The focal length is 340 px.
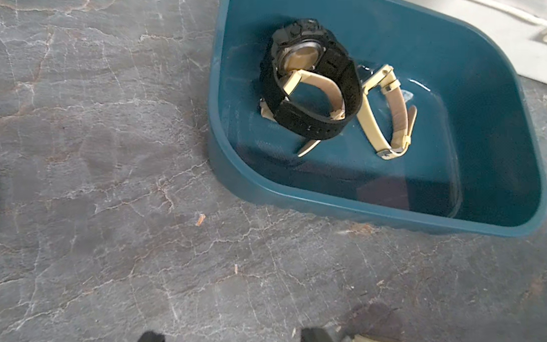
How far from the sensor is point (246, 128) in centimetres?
26.3

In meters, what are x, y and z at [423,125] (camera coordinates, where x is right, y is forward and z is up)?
(0.135, 0.332, 0.040)

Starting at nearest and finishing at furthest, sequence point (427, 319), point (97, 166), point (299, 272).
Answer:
point (97, 166), point (299, 272), point (427, 319)

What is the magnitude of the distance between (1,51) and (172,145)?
5.36 inches

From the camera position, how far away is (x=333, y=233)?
0.267 meters

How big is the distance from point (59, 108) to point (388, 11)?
259 mm

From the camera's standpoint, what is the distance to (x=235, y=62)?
0.276 meters

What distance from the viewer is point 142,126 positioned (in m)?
0.236

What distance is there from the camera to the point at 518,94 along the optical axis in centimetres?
29.2

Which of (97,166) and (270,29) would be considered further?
(270,29)

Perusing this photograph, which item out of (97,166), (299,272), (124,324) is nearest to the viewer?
(124,324)

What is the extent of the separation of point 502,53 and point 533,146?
7.7cm

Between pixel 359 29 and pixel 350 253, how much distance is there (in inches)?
6.77

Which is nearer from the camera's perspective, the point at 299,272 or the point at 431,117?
the point at 299,272

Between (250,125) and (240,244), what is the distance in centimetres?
8.7

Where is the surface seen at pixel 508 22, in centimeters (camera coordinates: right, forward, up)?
(21.2, 33.7, 12.8)

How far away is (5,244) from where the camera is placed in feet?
0.596

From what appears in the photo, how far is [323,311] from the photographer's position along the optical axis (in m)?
0.245

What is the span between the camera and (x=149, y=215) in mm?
219

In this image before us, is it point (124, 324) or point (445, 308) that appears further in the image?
point (445, 308)

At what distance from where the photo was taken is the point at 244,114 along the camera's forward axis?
266mm

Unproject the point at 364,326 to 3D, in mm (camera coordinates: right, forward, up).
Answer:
(62, 253, -103)

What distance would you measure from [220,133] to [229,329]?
4.71 inches
